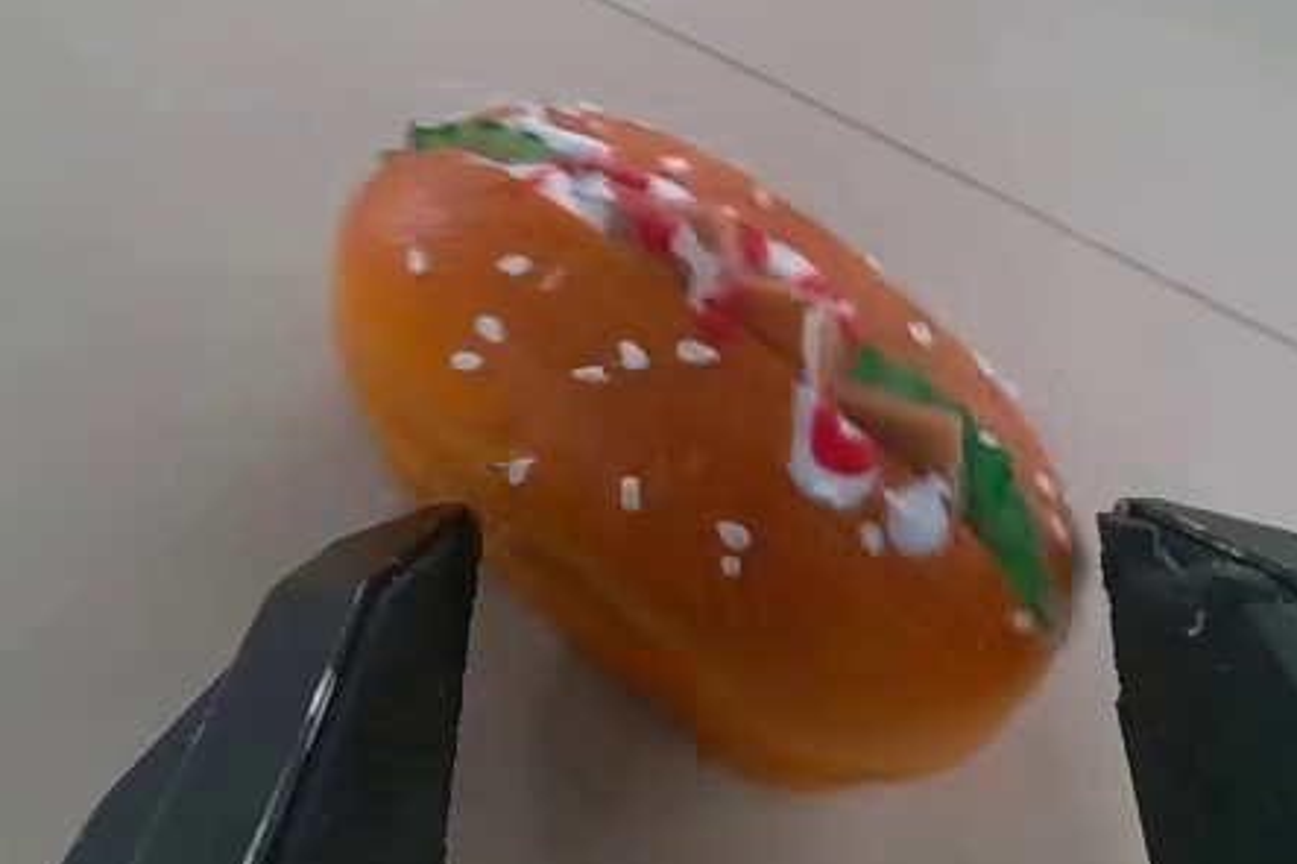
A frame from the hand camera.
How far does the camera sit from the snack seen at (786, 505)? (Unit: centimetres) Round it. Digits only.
9

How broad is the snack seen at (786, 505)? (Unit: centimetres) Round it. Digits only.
4

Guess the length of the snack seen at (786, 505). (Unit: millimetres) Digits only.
79

